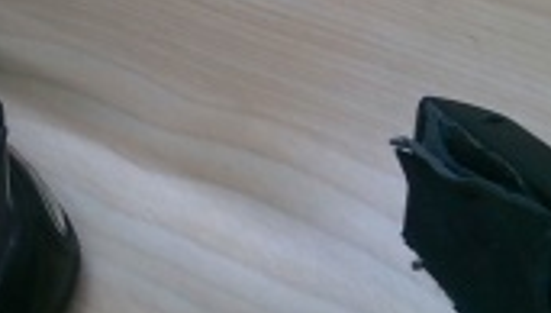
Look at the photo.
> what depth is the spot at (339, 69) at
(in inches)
Looks like 8.9in.
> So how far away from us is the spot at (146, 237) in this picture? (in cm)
Approximately 19.6cm.
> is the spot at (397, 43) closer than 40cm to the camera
Yes.
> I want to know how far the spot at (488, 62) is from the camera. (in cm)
22.7cm or so.
